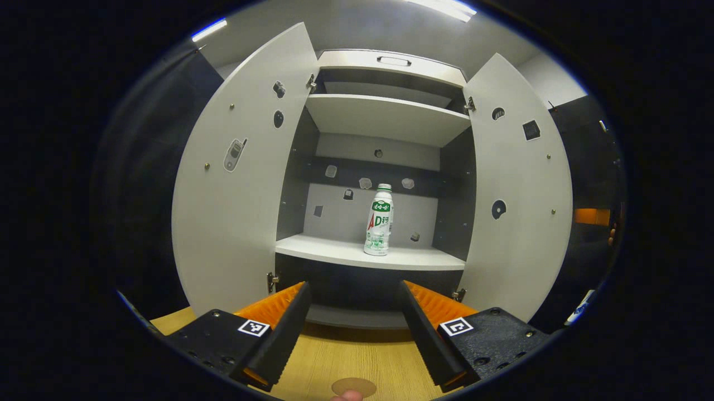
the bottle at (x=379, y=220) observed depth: 0.432 metres
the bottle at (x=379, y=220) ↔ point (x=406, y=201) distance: 0.256 metres
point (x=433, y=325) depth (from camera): 0.069 metres
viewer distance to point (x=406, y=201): 0.644 metres
